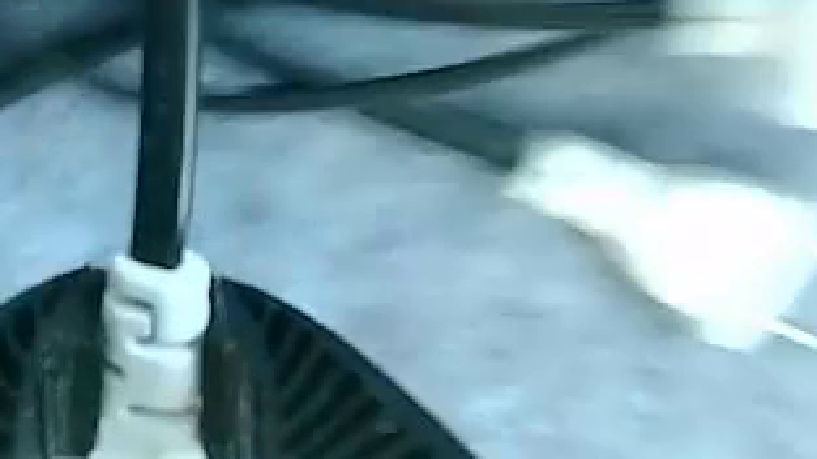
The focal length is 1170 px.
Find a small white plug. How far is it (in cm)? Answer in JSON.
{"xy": [721, 249], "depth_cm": 15.4}
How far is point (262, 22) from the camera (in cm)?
14.7
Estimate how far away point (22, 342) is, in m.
0.112
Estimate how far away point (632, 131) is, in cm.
16.0
